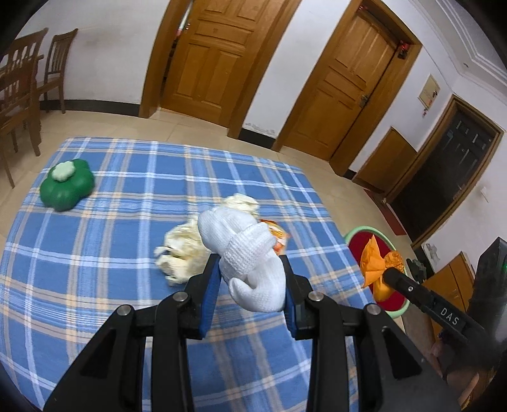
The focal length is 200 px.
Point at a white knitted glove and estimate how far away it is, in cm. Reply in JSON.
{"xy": [252, 271], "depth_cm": 9.9}
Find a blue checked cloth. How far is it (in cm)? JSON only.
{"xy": [238, 366], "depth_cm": 14.4}
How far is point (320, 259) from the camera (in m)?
0.287
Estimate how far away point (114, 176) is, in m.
0.245
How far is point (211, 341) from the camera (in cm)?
15.6
